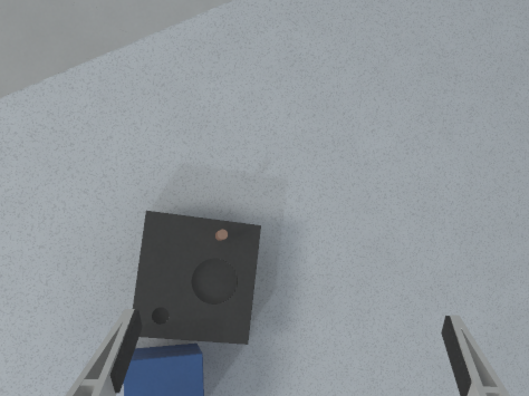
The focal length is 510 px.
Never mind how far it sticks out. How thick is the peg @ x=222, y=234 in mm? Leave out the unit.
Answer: 8
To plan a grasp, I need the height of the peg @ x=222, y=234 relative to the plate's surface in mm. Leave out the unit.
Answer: 17
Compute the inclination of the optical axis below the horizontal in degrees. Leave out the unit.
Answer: 76
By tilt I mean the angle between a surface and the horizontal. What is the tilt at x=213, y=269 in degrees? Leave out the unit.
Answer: 0
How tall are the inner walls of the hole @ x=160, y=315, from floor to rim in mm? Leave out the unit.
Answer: 5
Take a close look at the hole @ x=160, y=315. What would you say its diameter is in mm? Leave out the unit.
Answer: 13
